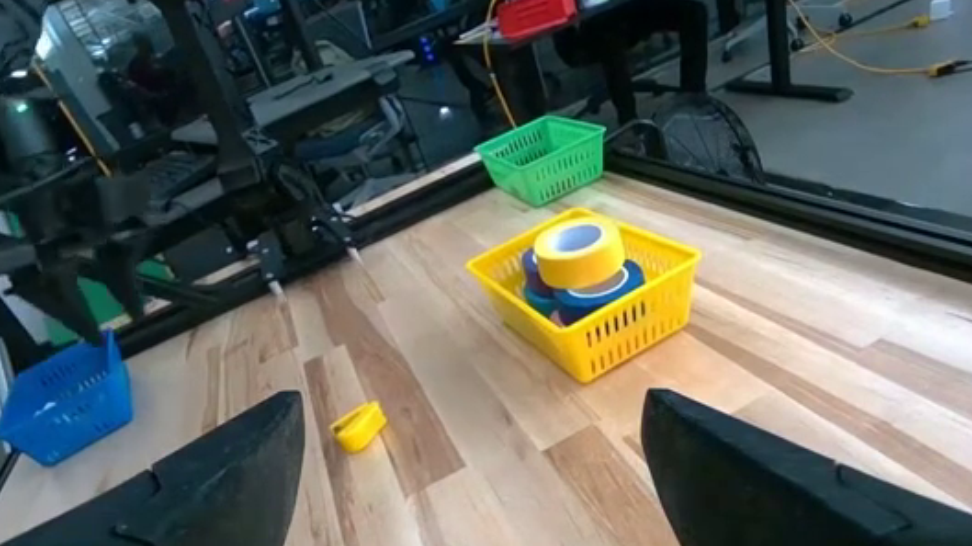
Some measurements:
| width (the tape at pixel 576,245) | 0.057 m |
| 3D distance between the yellow basket at pixel 588,346 and the tape at pixel 576,245 | 0.084 m |
| Euclidean the green basket at pixel 544,160–the blue basket at pixel 70,403 | 0.546 m |
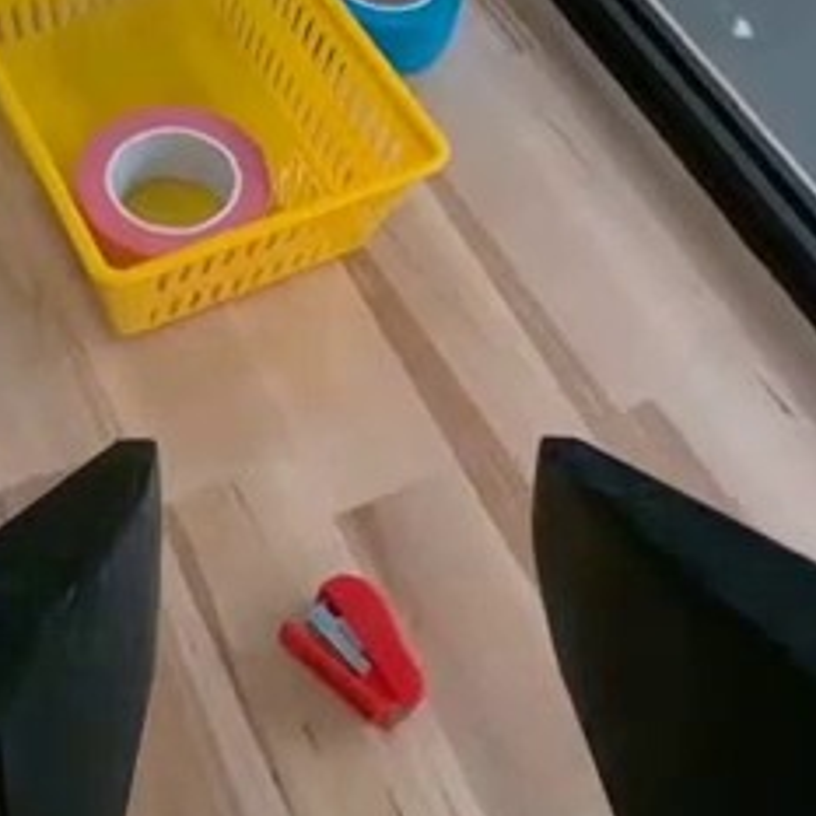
| width (the red stapler) | 0.024 m |
| 3D distance between the red stapler at pixel 348,642 and the pink tape roll at pixel 169,145 | 0.166 m |
